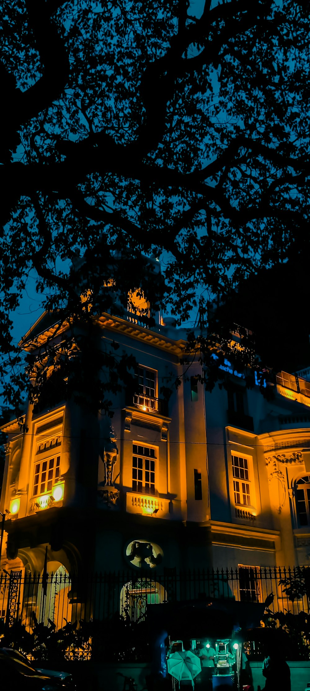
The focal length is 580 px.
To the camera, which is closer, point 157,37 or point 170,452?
point 157,37

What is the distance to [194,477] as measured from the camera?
23.6m

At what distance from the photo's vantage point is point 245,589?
882 inches

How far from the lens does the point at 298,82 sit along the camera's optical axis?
11.8 metres

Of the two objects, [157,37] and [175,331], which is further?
[175,331]

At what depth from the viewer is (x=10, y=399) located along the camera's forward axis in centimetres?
1309

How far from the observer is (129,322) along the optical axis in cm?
2347

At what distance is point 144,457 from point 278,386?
8588 millimetres

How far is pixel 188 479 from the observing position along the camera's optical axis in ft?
77.8

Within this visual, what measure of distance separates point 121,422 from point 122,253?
10.5 metres

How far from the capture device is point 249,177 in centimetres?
1180

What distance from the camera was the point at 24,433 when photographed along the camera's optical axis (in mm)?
24672

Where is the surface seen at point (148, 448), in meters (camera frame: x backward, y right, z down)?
(-23.28, -0.28, 4.16)

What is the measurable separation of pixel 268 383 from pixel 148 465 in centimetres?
741

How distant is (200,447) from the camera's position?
24.0 m

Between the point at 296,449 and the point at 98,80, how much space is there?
17.2m

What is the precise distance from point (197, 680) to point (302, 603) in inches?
417

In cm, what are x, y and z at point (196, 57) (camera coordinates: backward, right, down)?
(-962, 69, -479)

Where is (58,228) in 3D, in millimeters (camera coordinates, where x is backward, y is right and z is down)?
(-13180, -2215, -2676)

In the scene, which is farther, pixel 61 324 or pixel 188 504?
pixel 188 504

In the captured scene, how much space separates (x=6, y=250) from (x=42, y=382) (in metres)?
3.11
